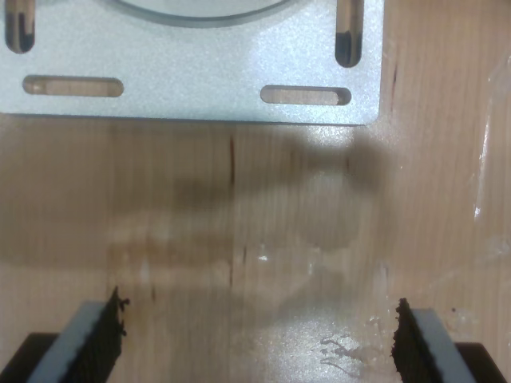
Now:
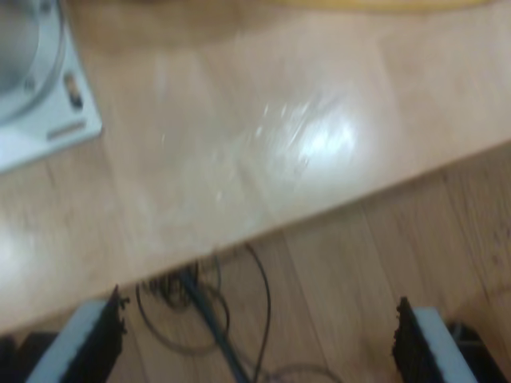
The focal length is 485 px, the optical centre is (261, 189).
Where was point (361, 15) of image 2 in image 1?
out of view
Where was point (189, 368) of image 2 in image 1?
hidden
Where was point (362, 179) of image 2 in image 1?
out of view
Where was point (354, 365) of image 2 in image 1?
out of view
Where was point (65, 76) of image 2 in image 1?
out of view
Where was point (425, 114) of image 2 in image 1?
out of view
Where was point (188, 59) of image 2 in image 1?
out of view
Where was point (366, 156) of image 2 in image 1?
out of view
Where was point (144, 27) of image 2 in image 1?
out of view
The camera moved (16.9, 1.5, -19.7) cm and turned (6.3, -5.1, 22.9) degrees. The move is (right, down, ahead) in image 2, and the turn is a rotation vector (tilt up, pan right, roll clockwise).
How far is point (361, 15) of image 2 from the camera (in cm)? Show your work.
Same point in image 1: out of view, so can't triangulate
Depth ≈ 36.6 cm
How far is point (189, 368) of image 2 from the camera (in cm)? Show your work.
Same point in image 1: hidden, so can't triangulate
Depth ≈ 127.3 cm
